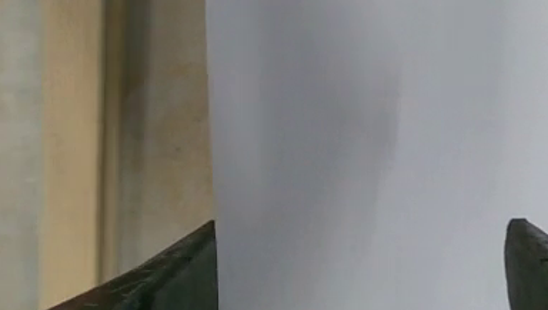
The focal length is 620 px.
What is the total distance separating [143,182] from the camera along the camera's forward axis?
8.10 inches

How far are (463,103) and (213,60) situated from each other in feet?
0.29

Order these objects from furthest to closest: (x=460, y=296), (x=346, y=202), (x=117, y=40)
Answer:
(x=460, y=296), (x=346, y=202), (x=117, y=40)

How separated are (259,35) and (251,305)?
89 mm

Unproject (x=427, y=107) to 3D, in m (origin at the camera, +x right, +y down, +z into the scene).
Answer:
(0.053, -0.016, 0.206)

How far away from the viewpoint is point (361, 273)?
22.0 centimetres

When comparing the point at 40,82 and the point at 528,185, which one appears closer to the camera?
the point at 40,82

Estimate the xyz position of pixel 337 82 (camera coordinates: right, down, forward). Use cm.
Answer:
(2.0, -2.3, 19.4)

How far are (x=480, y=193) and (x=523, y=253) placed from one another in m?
0.10

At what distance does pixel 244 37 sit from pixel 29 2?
0.06 m

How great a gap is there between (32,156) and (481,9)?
5.84 inches

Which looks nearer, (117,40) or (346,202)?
(117,40)

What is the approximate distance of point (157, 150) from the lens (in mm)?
202

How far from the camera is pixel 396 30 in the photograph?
194 millimetres

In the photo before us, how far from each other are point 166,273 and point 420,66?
121 mm

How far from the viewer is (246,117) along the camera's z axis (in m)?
0.19

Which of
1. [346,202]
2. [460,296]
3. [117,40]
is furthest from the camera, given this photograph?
[460,296]

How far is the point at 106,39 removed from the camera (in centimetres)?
18.4

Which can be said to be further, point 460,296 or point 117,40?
point 460,296

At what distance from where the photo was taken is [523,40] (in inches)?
8.12

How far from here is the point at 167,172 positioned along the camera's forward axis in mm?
205

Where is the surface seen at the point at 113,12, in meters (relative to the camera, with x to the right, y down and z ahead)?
(-0.044, -0.040, 0.183)

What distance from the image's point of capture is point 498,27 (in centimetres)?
20.3
